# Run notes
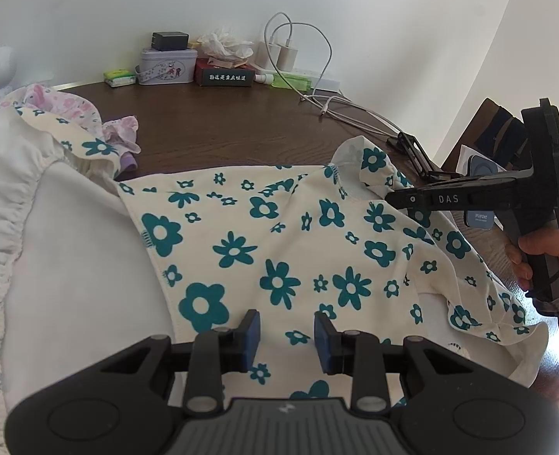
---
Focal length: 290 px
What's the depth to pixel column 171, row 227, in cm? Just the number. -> 19.1
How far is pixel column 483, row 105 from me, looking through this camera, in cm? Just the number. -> 69.4
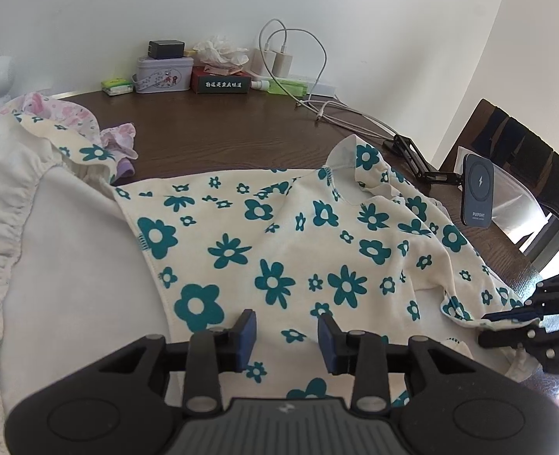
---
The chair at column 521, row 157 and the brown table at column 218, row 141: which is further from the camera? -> chair
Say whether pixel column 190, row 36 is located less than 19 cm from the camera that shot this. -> no
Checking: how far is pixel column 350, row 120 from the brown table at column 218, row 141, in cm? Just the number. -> 31.6
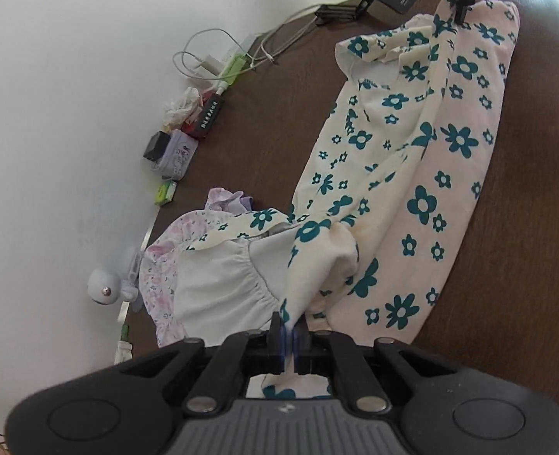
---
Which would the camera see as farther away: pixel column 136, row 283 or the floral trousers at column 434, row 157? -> pixel column 136, row 283
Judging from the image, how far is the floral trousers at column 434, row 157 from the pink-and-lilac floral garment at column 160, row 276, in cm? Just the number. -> 41.0
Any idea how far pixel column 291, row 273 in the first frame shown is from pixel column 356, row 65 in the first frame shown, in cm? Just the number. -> 72.4
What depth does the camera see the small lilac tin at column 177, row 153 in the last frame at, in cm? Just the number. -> 61.4
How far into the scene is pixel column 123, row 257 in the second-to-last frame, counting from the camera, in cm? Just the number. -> 17.4
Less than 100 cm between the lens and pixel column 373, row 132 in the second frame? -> yes
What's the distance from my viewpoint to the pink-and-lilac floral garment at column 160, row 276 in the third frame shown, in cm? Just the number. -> 42.9
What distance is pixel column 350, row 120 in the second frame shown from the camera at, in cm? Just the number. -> 54.7
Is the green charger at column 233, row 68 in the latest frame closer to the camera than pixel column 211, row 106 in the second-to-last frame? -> no
